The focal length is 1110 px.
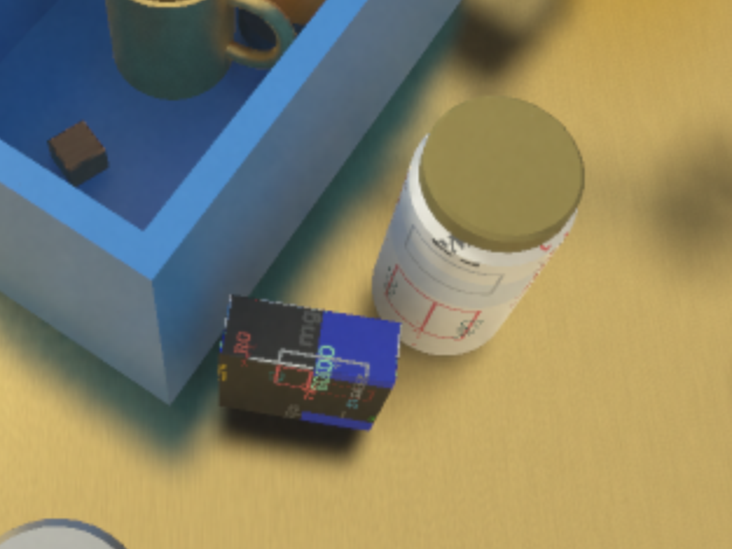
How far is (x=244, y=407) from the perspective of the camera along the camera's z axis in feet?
1.759

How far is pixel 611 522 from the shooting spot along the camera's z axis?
545 mm

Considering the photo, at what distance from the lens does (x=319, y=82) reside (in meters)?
0.439

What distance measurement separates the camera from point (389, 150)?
0.602m

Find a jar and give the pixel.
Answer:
[475, 223]

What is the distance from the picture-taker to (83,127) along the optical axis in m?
0.557

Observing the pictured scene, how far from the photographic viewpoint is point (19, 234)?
0.432 metres

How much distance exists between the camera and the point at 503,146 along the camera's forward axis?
0.443m

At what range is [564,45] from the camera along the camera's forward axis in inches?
25.22

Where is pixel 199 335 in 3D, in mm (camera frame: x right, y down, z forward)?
(-76, 28, 508)
